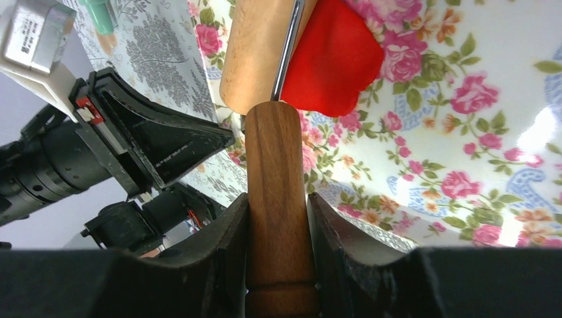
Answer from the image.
[request] What is the distance between the camera and the surface at (122, 135)?
[reply] Along the camera's viewing axis, the surface at (122, 135) is 8.6 inches out.
[request] Of the surface at (86, 180) and the surface at (255, 185), which has the smaller depth?
[reply] Between the surface at (255, 185) and the surface at (86, 180), the nearer to the camera turns out to be the surface at (255, 185).
[request] Please compute the straight-line distance between the surface at (110, 211) and the surface at (122, 135).
[reply] The straight-line distance between the surface at (110, 211) and the surface at (122, 135) is 10.7 inches.
[request] Give me the range from the camera to the surface at (288, 195).
[reply] The surface at (288, 195) appears at a camera distance of 4.7 inches.
[request] I'm trying to tell which is farther from the camera, the surface at (350, 239) or the surface at (240, 148).
[reply] As for the surface at (350, 239) and the surface at (240, 148), the farther away is the surface at (240, 148).
